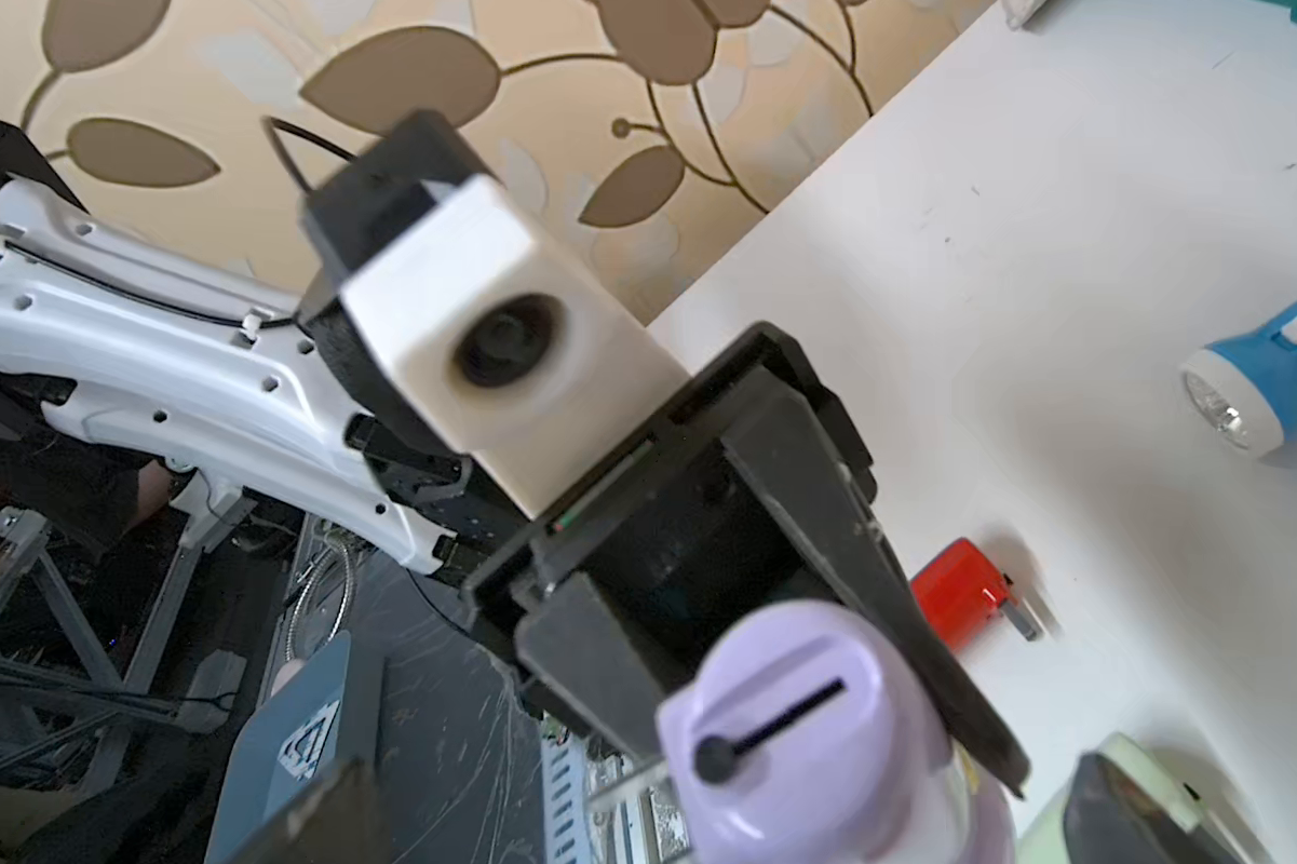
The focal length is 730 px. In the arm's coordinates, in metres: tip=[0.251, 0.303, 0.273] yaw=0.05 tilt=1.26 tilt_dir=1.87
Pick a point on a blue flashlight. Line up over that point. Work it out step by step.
Blue flashlight: pixel (1268, 376)
Spot straight below the gripper: (772, 824)
Error right in the picture ≈ 0.106 m
Error up in the picture ≈ 0.176 m
Picture right, in the arm's axes = (cos(yaw), sin(yaw)) = (cos(0.05), sin(0.05)) = (0.999, 0.050)
Picture up, in the arm's axes = (-sin(yaw), cos(yaw)) = (-0.050, 0.999)
Move = error right * picture right + error up * picture up = 0.106 * (0.999, 0.050) + 0.176 * (-0.050, 0.999) = (0.097, 0.181) m
Target = tip + move = (0.251, 0.303) + (0.097, 0.181) = (0.348, 0.484) m
Distance to move = sqrt(0.097^2 + 0.181^2) = 0.205 m
Lined up already (within 0.02 m)? 0.205 >= 0.02, so no
